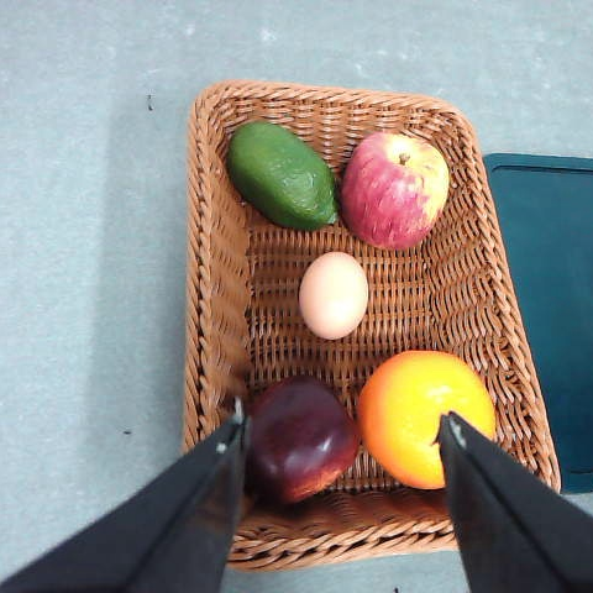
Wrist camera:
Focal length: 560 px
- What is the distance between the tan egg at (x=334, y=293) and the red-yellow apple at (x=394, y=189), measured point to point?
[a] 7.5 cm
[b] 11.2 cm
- a
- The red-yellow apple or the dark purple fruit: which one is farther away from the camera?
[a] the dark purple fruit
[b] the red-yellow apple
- b
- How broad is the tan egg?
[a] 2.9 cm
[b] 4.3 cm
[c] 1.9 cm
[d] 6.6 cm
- b
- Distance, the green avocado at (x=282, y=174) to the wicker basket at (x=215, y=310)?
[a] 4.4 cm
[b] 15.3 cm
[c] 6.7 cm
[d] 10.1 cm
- d
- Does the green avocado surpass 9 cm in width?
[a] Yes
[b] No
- b
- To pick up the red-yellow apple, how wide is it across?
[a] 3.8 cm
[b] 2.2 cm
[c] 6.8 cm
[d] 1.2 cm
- c
